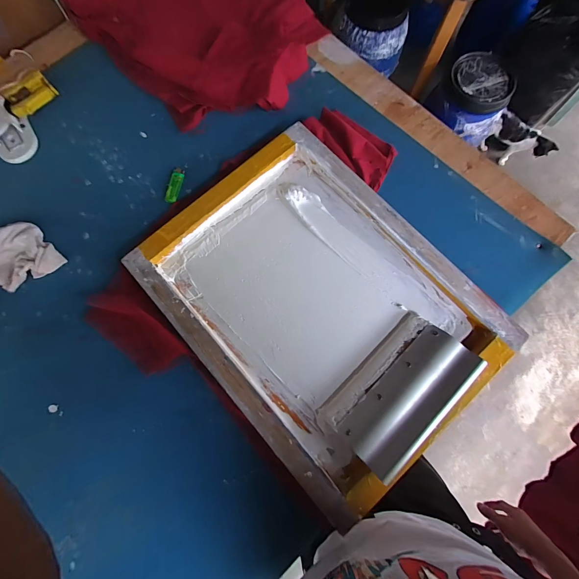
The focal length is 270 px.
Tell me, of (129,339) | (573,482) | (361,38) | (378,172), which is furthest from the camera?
(361,38)

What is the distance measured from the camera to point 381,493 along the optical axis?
0.43 m

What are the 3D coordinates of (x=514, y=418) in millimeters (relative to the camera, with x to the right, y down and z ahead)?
(1107, 632, 1333)

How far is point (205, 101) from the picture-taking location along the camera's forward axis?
24.01 inches

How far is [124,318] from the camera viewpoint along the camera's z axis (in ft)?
1.63

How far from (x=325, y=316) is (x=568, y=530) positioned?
1.01 meters

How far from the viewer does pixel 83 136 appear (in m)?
0.62

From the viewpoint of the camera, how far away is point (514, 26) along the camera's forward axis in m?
1.32

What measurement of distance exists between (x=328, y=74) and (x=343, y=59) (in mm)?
73

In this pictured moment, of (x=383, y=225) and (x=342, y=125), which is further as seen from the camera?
(x=342, y=125)

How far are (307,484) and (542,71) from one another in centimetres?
196.6

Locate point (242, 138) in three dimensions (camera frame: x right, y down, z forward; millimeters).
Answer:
(-107, -345, 621)

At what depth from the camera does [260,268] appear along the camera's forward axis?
1.794ft

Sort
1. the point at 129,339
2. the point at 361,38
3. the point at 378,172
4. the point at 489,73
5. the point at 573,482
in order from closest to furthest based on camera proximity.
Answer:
the point at 129,339
the point at 378,172
the point at 573,482
the point at 489,73
the point at 361,38

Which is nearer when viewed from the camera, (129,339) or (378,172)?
(129,339)

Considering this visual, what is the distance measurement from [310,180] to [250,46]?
0.32 m

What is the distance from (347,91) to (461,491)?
5.533 feet

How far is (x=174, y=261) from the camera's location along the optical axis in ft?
1.80

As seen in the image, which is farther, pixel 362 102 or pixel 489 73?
pixel 489 73

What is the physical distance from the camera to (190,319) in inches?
19.41

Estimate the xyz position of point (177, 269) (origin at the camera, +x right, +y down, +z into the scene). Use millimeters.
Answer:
(-225, -41, 545)

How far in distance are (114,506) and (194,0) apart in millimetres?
1106

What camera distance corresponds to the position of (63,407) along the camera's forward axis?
50.4 cm
